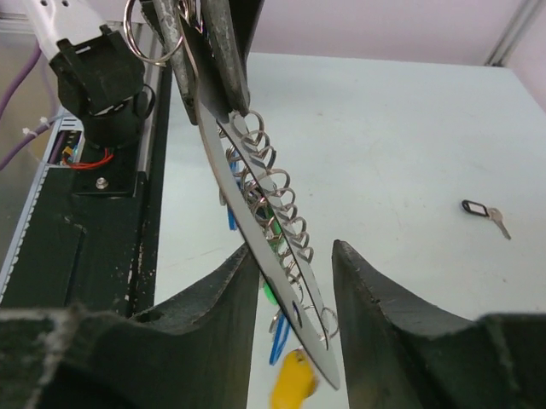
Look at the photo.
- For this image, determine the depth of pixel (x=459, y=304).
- about 425 millimetres
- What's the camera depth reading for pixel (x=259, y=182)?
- about 139 millimetres
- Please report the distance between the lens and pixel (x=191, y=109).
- about 119 millimetres
